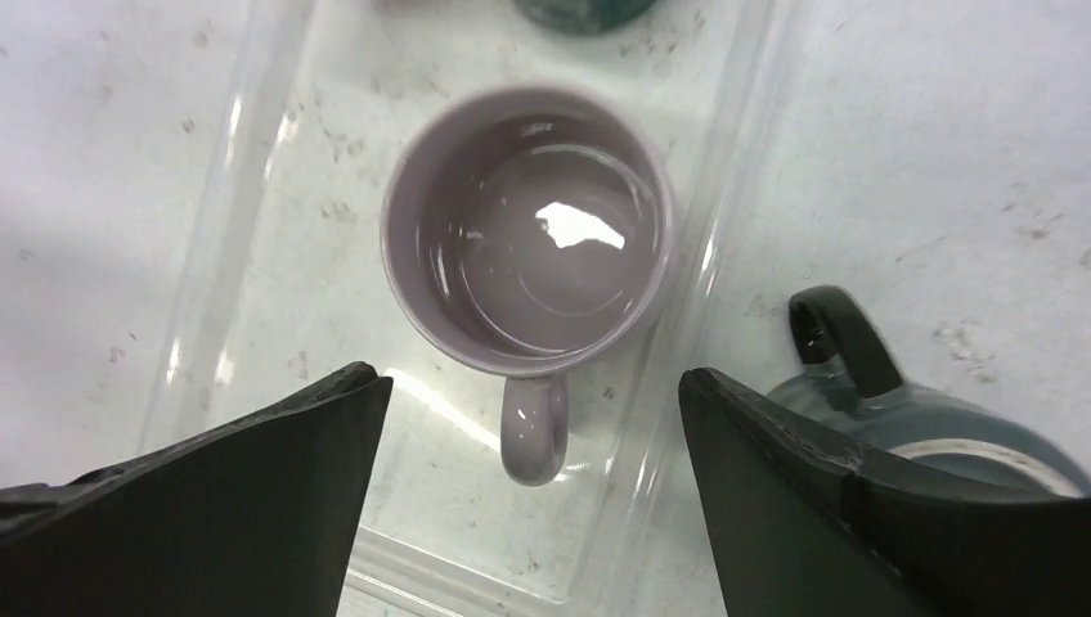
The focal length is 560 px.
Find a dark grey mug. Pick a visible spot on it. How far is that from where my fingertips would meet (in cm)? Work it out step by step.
Where the fingertips would meet: at (530, 376), depth ≈ 14.9 cm
Dark grey mug: at (580, 185), depth ≈ 24.8 cm
Ahead = object depth − fingertip depth = 24.8 − 14.9 = 9.9 cm
Right of the fingertips ≈ 2.0 cm
Down from the fingertips ≈ -7.2 cm
Straight-line distance = √(ahead² + right² + down²) = √(9.9² + 2.0² + (-7.2)²) = 12.4 cm
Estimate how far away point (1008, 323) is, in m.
0.217
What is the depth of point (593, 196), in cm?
24.9
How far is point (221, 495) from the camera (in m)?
0.075
